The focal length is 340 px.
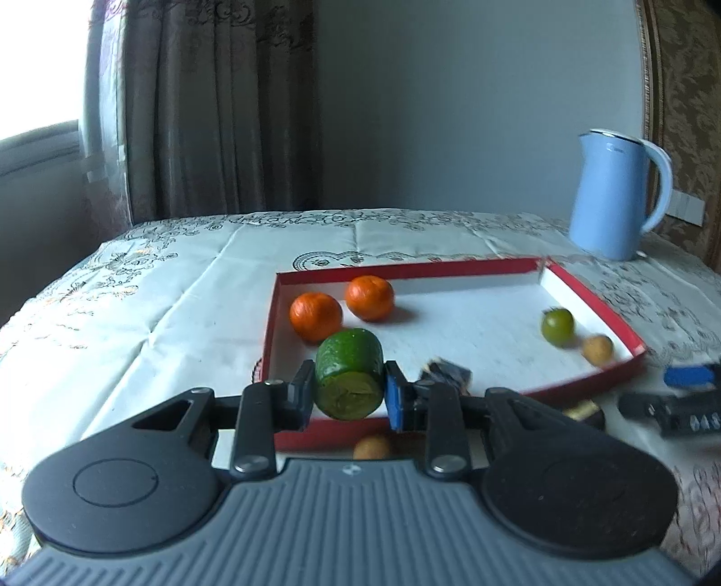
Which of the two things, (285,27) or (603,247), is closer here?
(603,247)

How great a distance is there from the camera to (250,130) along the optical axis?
2.965 ft

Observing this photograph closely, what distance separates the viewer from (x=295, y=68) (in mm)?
1093

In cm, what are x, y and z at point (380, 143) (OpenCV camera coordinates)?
(10.7, -54.7, 119.6)

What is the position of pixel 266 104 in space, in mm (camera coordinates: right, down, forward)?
(-310, -657, 1058)

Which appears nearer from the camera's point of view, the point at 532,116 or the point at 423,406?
the point at 423,406

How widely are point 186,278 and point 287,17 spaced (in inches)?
44.32

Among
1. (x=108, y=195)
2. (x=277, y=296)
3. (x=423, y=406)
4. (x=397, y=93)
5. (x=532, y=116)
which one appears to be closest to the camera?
(x=423, y=406)

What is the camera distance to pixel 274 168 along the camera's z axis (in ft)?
3.867

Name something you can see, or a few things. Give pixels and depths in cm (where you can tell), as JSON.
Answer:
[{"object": "bright window", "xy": [36, 72]}, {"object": "cut green fruit", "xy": [349, 379], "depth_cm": 12.8}]

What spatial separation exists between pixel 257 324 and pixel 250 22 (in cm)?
95.8

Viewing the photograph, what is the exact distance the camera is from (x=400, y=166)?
1.207 metres

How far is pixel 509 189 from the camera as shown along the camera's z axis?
1.085 meters

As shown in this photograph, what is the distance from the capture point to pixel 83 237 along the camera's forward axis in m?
0.639

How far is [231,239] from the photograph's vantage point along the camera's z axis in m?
0.516

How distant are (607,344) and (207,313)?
0.383 m

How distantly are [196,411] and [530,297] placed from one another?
366 mm

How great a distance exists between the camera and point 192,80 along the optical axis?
672mm
